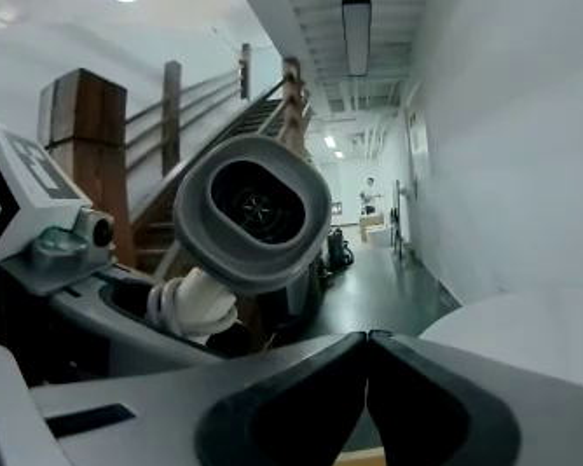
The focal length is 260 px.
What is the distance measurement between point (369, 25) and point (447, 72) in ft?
2.433

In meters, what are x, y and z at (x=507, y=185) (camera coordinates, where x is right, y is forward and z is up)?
(0.988, 0.937, 0.202)

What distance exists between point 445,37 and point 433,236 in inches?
77.61

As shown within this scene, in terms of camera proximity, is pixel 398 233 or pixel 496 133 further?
pixel 398 233

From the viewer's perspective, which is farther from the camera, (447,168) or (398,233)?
(398,233)

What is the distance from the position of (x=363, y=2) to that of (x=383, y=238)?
3.517m

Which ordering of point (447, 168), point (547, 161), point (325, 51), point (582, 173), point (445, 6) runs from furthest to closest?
point (325, 51), point (447, 168), point (445, 6), point (547, 161), point (582, 173)

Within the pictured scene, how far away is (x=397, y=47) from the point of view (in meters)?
2.375

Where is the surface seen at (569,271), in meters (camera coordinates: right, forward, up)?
(0.897, 0.564, -0.167)

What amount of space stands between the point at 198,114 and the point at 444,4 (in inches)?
125.48

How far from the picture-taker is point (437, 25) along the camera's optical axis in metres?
1.432

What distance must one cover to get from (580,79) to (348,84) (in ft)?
10.771

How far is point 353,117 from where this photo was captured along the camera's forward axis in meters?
3.894

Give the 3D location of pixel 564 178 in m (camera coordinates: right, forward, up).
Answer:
(0.869, 0.542, 0.155)

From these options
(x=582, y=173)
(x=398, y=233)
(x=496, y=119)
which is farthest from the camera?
(x=398, y=233)

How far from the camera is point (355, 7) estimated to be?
1413mm

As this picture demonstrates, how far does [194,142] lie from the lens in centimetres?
341.5

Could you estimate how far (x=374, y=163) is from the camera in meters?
4.548

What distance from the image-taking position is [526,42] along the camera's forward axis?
56.6 centimetres

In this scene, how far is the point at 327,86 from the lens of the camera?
3.365 m

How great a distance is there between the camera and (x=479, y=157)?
119.4 cm

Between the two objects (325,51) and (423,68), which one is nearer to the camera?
(423,68)

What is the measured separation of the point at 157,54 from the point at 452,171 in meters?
3.404
